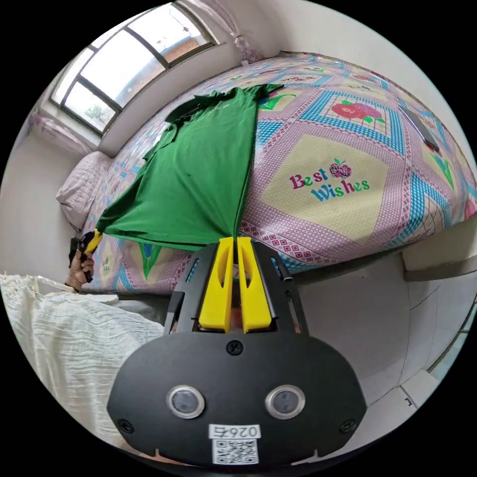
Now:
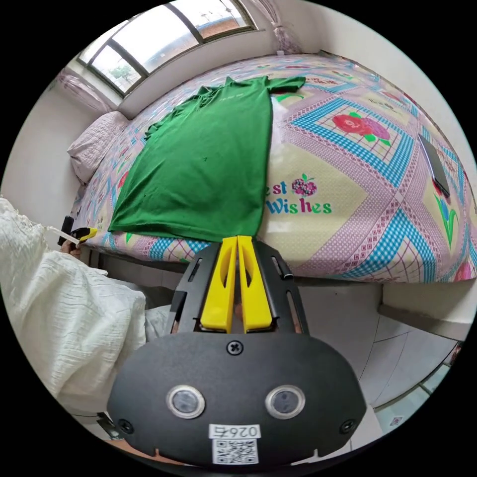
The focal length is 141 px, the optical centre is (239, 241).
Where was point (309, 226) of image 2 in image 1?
[359, 204]
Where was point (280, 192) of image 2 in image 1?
[321, 178]
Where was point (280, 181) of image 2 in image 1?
[318, 168]
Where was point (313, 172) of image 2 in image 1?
[341, 156]
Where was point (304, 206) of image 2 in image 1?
[347, 187]
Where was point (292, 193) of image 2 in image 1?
[332, 177]
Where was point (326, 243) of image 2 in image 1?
[379, 215]
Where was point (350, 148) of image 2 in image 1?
[359, 131]
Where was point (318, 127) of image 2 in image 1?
[325, 118]
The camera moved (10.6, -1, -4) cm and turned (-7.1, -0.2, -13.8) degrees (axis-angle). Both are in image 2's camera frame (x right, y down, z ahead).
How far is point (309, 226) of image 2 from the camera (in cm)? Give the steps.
Same point in image 1: (359, 204)
Lens distortion: too large to triangulate
Estimated depth ≈ 22.3 cm
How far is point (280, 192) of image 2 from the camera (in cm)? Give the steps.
Same point in image 1: (321, 178)
Lens distortion: too large to triangulate
Estimated depth ≈ 24.8 cm
